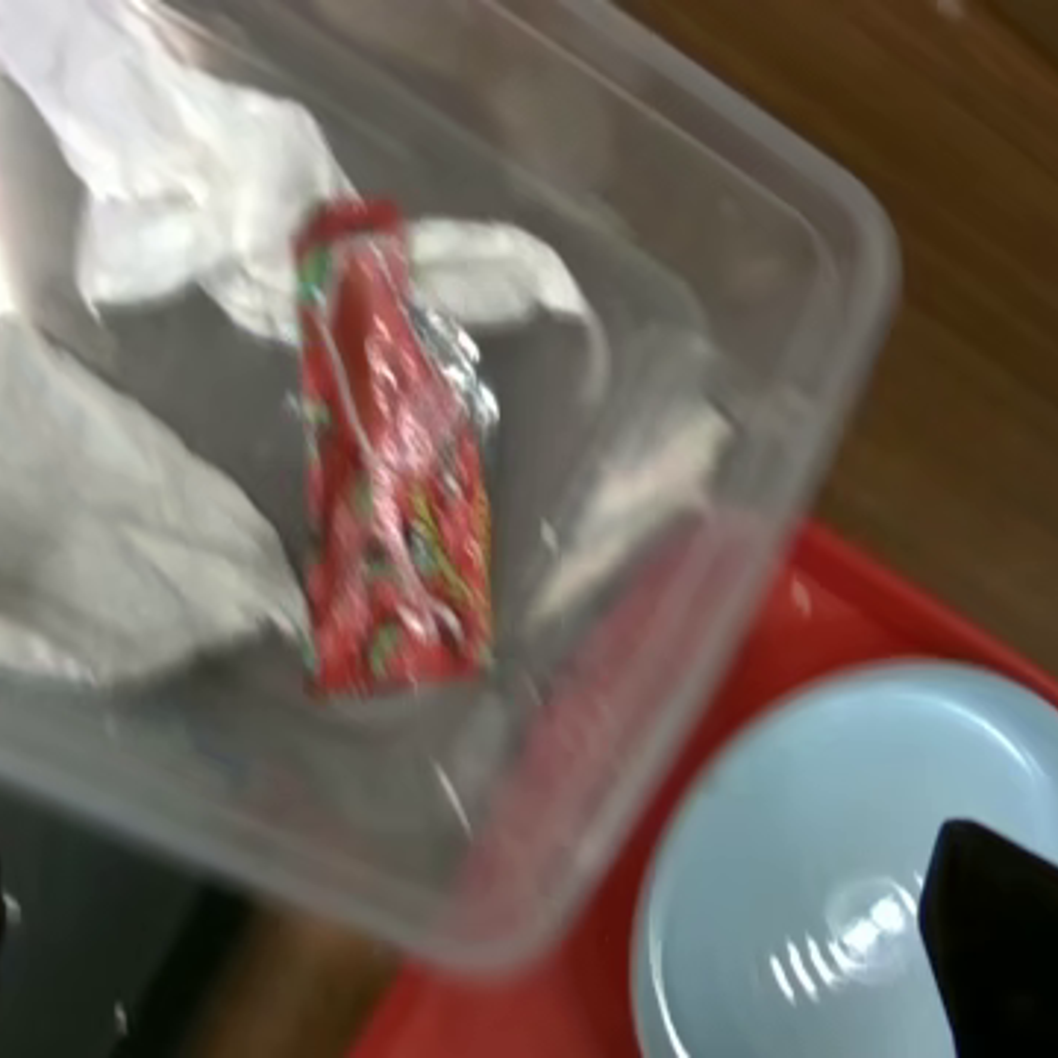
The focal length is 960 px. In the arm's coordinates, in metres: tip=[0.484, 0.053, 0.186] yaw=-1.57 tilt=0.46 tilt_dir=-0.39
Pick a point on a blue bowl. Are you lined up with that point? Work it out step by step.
Blue bowl: at (777, 953)
Going straight down, the gripper lands at: (346, 630)
Gap right in the image: about 0.144 m
Gap up in the image: about -0.113 m
Image right, in the arm's axes = (cos(yaw), sin(yaw)) = (cos(-1.57), sin(-1.57)) = (0.001, -1.000)
Image up, in the arm's axes = (-sin(yaw), cos(yaw)) = (1.000, 0.001)
Move = gap right * image right + gap up * image up = 0.144 * (0.001, -1.000) + (-0.113) * (1.000, 0.001) = (-0.113, -0.144) m
Target = tip + move = (0.484, 0.053) + (-0.113, -0.144) = (0.371, -0.091) m
Length of the move = sqrt((-0.113)^2 + (-0.144)^2) = 0.183 m
Lined up (within 0.02 m)? 0.183 >= 0.02, so no
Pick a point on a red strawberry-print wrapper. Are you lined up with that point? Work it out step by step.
Red strawberry-print wrapper: at (398, 401)
Going straight down, the gripper lands at: (346, 630)
Gap right in the image: about 0.013 m
Gap up in the image: about 0.064 m
Image right, in the arm's axes = (cos(yaw), sin(yaw)) = (cos(-1.57), sin(-1.57)) = (0.001, -1.000)
Image up, in the arm's axes = (-sin(yaw), cos(yaw)) = (1.000, 0.001)
Move = gap right * image right + gap up * image up = 0.013 * (0.001, -1.000) + 0.064 * (1.000, 0.001) = (0.064, -0.013) m
Target = tip + move = (0.484, 0.053) + (0.064, -0.013) = (0.548, 0.040) m
Length of the move = sqrt(0.064^2 + (-0.013)^2) = 0.065 m
Lined up (within 0.02 m)? 0.065 >= 0.02, so no
